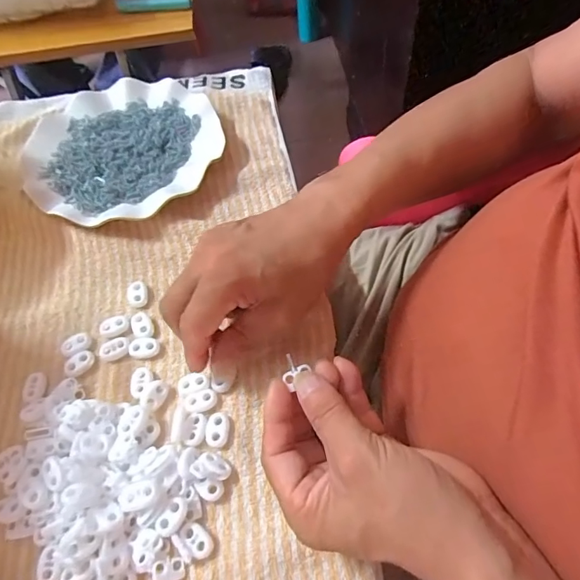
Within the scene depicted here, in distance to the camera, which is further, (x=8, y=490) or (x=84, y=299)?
(x=84, y=299)

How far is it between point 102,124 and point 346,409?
374 mm

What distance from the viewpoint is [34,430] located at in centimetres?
30.8

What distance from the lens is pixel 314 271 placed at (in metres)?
0.285

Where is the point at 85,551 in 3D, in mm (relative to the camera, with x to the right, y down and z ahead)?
(-120, 153, 270)

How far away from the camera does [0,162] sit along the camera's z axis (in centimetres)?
45.2

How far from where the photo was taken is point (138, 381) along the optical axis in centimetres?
32.8

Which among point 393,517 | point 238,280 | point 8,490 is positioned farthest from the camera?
point 8,490

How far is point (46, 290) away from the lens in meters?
0.379

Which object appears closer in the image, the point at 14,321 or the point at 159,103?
the point at 14,321

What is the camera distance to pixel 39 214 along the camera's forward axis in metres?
0.405

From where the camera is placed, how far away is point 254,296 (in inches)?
10.74

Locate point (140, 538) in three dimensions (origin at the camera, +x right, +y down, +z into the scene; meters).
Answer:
(-0.088, 0.146, 0.271)

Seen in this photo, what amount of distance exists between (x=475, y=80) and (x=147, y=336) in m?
0.326

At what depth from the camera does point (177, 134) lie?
44.2 centimetres

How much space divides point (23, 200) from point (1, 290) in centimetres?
8.8

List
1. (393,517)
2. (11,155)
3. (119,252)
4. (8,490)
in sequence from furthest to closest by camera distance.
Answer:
(11,155) → (119,252) → (8,490) → (393,517)

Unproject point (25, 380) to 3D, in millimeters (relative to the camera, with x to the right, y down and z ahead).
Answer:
(-192, 66, 335)

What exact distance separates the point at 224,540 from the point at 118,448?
87mm

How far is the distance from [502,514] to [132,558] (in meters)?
0.207

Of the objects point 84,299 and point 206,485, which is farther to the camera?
point 84,299

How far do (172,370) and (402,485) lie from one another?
18.7 cm

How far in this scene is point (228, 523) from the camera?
0.928 feet
